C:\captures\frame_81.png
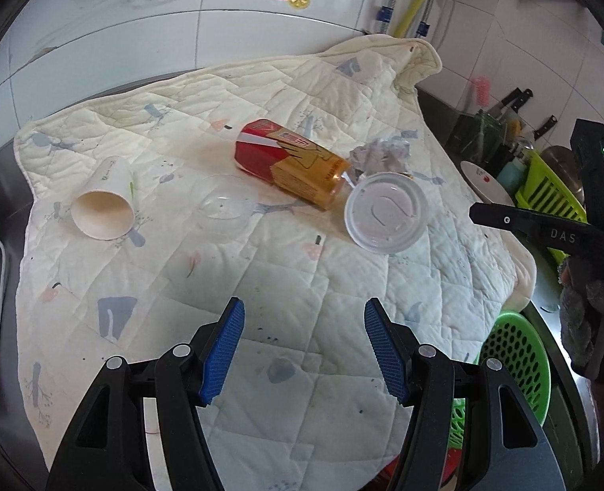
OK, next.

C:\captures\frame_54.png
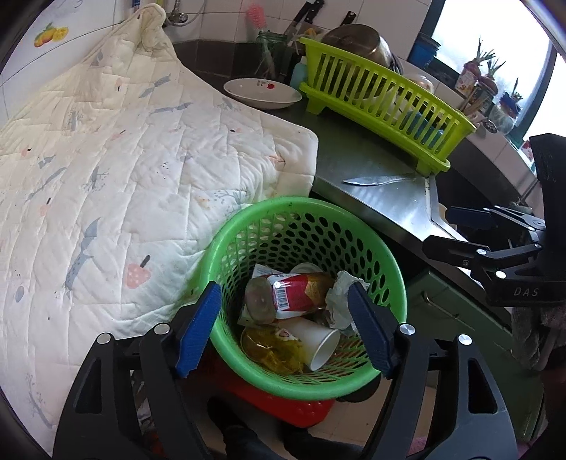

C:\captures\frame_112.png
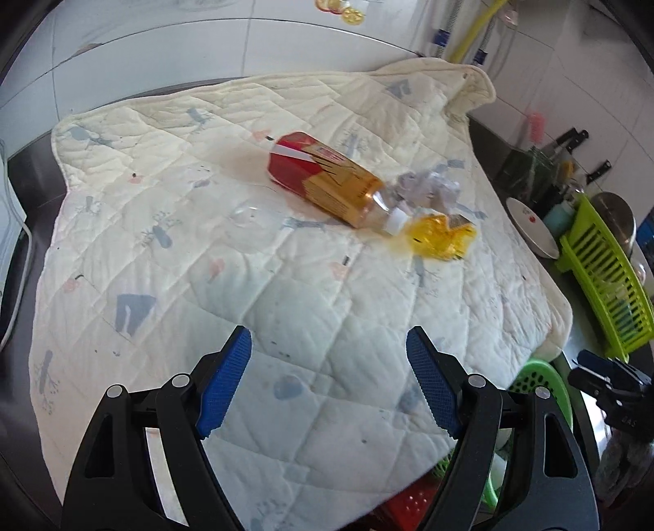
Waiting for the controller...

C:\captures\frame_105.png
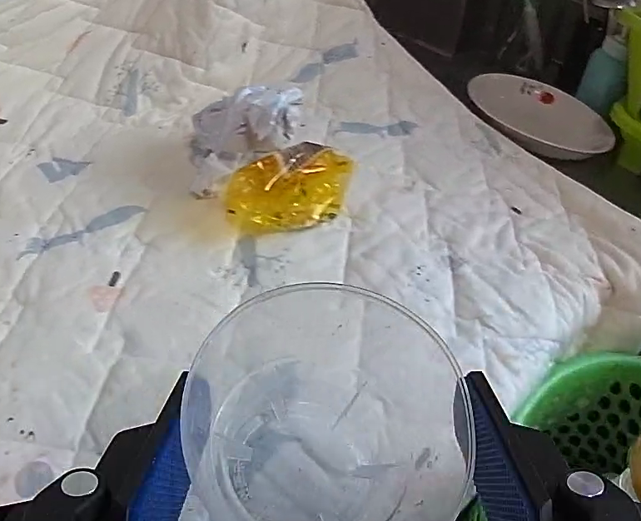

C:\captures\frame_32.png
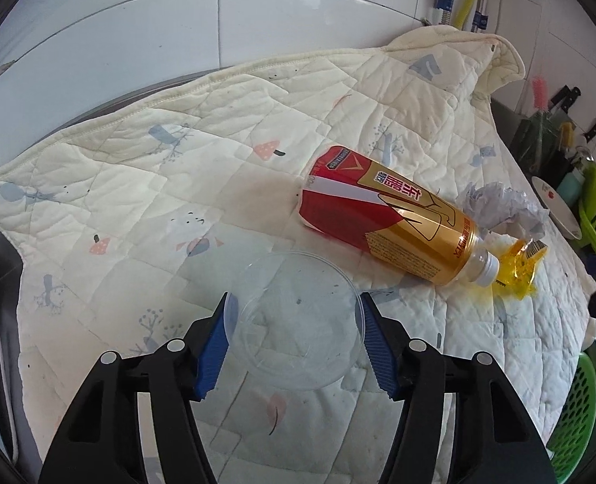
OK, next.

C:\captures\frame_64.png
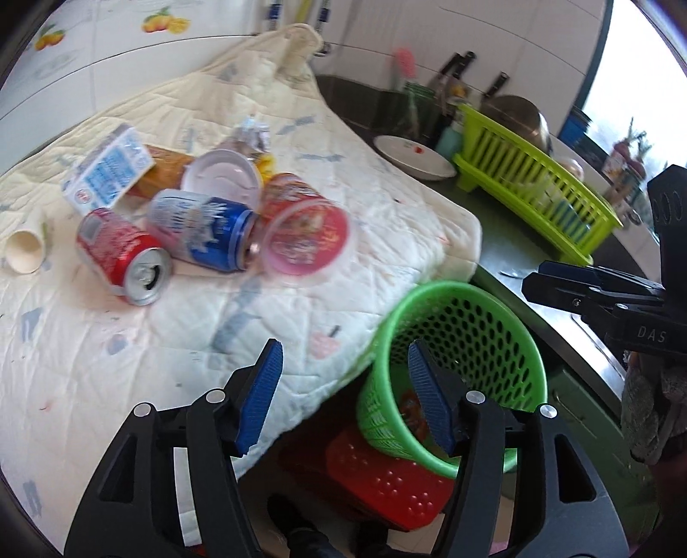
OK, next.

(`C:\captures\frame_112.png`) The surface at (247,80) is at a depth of 28 centimetres.
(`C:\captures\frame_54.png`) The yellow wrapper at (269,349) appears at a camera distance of 27 centimetres.
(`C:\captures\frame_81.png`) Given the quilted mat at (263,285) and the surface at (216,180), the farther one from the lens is the surface at (216,180).
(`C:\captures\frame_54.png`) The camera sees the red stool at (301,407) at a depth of 34 centimetres.
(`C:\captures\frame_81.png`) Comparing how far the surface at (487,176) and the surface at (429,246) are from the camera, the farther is the surface at (487,176).
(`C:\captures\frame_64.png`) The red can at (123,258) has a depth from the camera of 15 centimetres.
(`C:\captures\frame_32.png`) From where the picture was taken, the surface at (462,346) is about 15 centimetres away.
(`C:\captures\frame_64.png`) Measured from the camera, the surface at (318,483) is 38 centimetres away.
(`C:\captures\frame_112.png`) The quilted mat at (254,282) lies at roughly 23 centimetres from the camera.
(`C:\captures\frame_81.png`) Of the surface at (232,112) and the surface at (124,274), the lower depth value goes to the surface at (124,274).
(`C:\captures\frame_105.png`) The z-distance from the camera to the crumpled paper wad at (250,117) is 35 centimetres.
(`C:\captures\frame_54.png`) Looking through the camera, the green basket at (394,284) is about 28 centimetres away.
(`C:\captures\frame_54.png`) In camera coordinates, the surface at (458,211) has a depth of 17 centimetres.
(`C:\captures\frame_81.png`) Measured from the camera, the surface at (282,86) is 36 centimetres away.
